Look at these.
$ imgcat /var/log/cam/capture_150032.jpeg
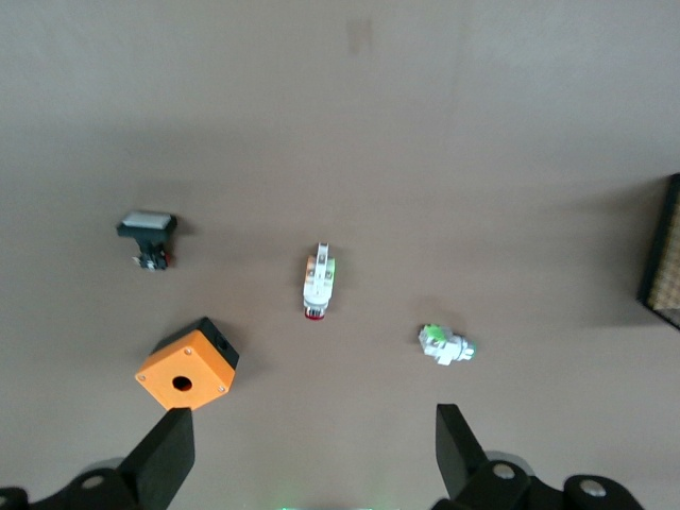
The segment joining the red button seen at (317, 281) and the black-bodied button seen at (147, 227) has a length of 18 cm.
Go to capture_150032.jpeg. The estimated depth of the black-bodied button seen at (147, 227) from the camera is 41 cm.
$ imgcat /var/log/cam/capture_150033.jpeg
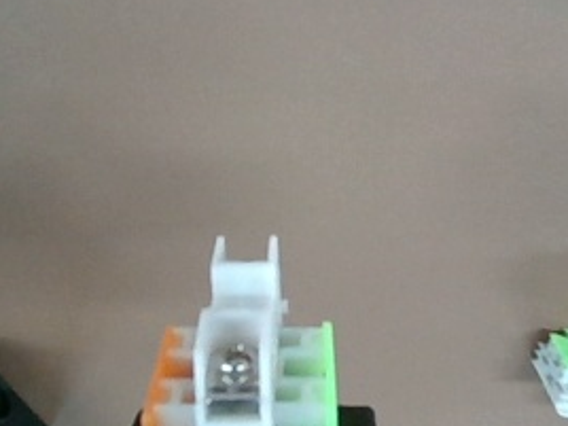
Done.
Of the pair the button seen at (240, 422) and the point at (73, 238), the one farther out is the point at (73, 238).
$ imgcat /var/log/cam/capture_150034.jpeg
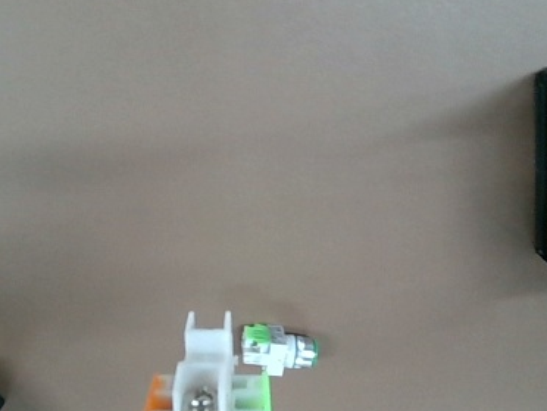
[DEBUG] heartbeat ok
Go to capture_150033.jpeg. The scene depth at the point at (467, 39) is 31 cm.
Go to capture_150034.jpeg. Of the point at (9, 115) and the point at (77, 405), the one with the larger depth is the point at (77, 405).
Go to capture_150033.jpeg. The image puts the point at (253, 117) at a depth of 32 cm.
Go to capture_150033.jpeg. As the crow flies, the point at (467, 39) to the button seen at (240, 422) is 22 cm.
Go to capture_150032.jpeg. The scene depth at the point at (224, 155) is 42 cm.
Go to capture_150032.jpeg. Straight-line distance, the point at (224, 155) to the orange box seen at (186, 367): 23 cm.
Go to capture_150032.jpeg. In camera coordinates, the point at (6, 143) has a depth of 40 cm.
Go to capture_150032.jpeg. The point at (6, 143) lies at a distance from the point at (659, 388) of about 83 cm.
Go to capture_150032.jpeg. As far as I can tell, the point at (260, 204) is 44 cm from the camera.
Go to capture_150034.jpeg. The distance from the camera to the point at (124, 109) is 44 cm.
